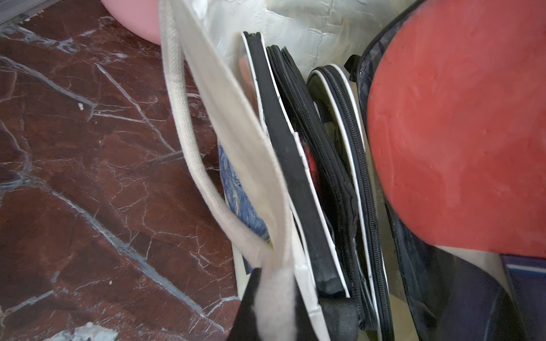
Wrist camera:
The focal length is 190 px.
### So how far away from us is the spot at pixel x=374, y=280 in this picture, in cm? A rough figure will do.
12

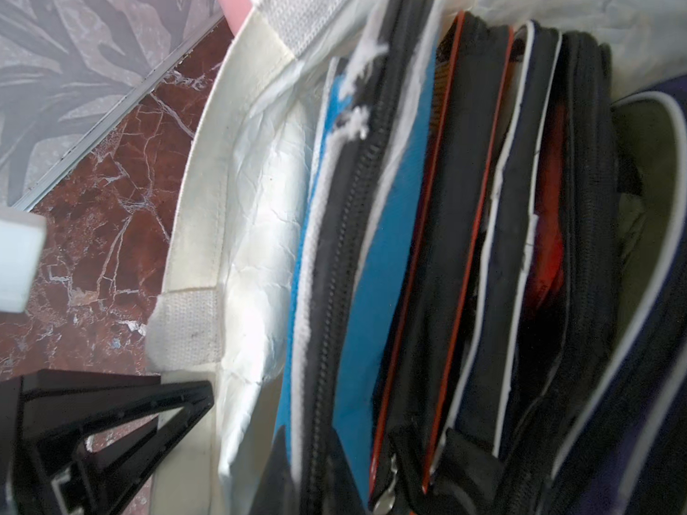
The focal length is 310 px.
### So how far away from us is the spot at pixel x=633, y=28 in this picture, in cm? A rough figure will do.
17

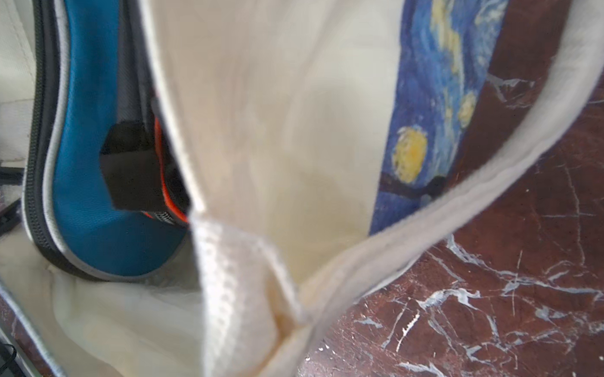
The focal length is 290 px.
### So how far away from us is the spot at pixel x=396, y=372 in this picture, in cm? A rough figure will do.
24

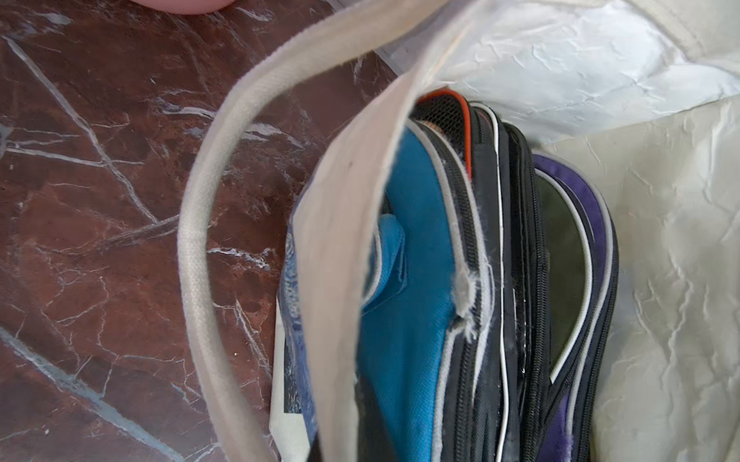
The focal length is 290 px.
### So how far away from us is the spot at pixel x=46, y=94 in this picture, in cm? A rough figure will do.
18

